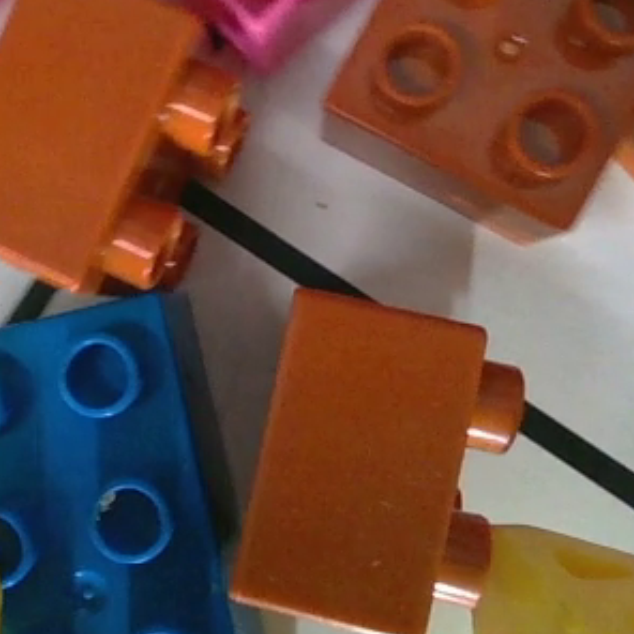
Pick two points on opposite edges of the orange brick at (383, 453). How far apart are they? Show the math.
Actual size ≈ 3.1 cm
Endpoints: (341, 625), (417, 315)
Apparent size = √((417 - 341)² + (625 - 315)²) = 319 px
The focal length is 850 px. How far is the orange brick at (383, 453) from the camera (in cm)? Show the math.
Depth = focal length · actual size / apparent size = 850 · 3.1 / 319 = 8.3 cm
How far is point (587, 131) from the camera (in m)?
0.090
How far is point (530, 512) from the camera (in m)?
0.110
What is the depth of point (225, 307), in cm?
11.6
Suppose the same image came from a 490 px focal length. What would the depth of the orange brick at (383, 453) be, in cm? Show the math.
Depth = focal length · actual size / apparent size = 490 · 3.1 / 319 = 4.8 cm
